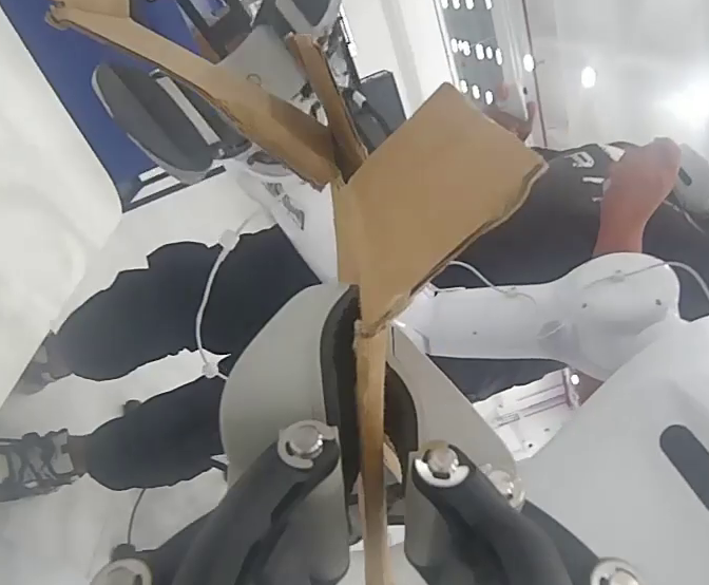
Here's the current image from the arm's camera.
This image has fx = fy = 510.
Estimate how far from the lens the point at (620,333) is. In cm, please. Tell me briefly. I'd estimate 51.0cm.
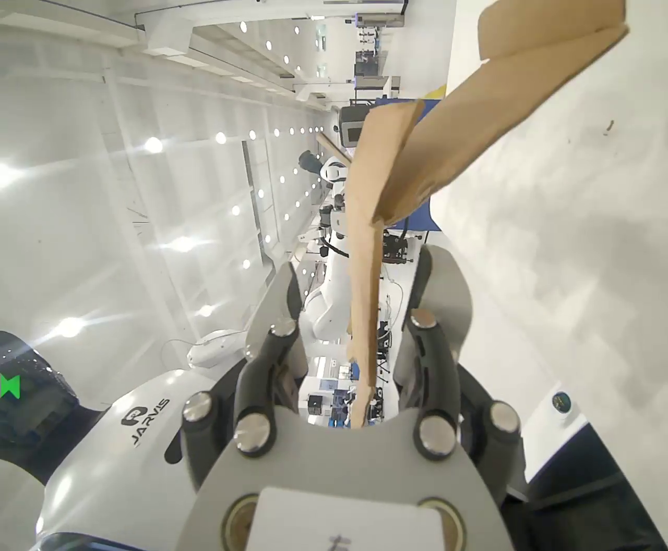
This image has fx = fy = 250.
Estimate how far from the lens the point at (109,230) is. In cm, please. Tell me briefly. I'd estimate 340.3cm.
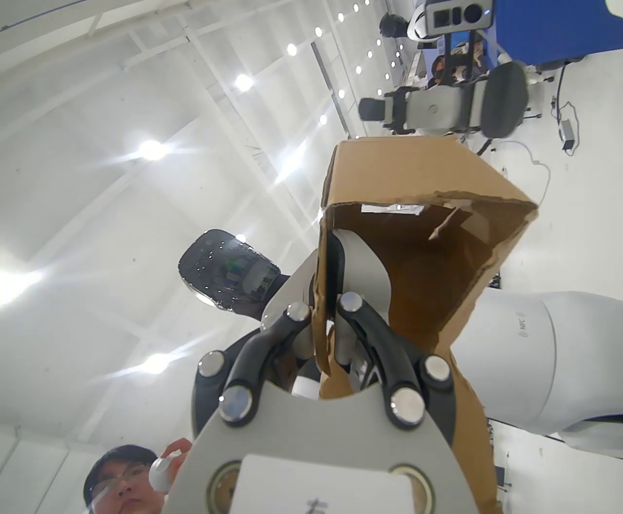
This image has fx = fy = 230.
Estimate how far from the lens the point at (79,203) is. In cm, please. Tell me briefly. I'd estimate 295.0cm.
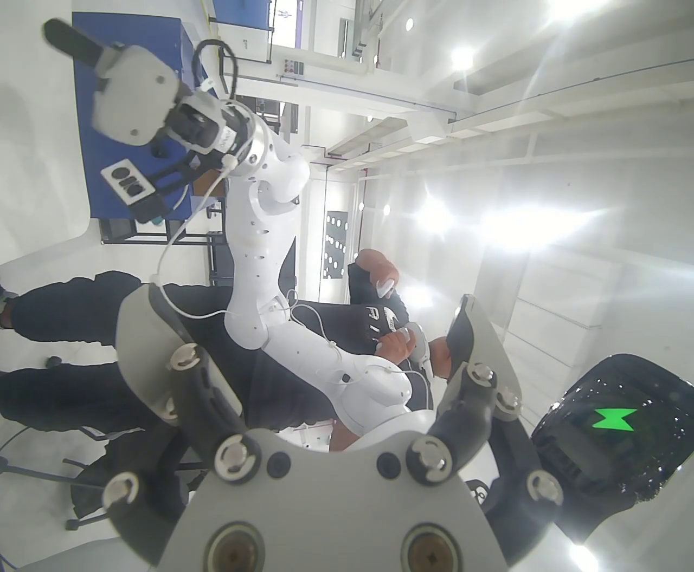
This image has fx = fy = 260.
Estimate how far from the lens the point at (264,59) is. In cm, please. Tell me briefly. I'd estimate 475.3cm.
